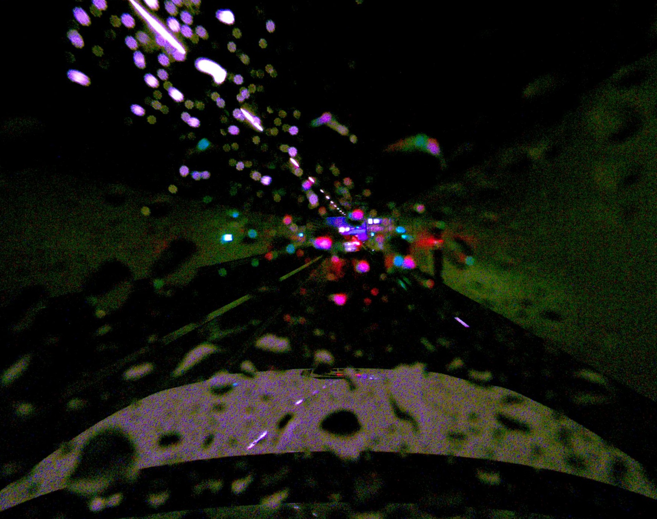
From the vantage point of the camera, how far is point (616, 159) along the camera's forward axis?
3.47 metres

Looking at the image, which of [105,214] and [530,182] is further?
[105,214]

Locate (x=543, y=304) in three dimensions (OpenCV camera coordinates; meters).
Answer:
(2.95, 0.59, 5.09)

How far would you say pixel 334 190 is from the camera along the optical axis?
29.6 metres

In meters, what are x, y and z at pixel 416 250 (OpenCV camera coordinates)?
(3.68, -0.40, 15.17)

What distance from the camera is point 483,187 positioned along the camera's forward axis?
281 inches

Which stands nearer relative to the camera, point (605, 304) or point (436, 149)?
point (605, 304)

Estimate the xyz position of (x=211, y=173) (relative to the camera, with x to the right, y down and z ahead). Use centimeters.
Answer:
(-580, -423, 1768)

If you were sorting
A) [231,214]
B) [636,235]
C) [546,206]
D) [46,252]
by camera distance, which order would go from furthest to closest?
[231,214] → [46,252] → [546,206] → [636,235]

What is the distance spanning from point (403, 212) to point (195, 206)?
401 inches

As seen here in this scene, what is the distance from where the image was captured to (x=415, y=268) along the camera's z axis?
15.2m

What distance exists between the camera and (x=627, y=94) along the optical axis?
3.27 meters

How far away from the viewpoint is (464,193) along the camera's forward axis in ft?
27.5

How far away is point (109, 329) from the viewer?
5.90 meters

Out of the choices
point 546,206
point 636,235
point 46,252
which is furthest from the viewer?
point 46,252

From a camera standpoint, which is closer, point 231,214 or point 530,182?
point 530,182

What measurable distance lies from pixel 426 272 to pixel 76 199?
1109cm

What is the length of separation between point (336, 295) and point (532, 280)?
4682 millimetres

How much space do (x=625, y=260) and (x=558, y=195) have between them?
1302 mm

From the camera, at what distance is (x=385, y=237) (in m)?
29.0

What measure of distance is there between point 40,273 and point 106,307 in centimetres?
248

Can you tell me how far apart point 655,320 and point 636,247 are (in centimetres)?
65

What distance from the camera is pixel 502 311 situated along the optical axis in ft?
21.6
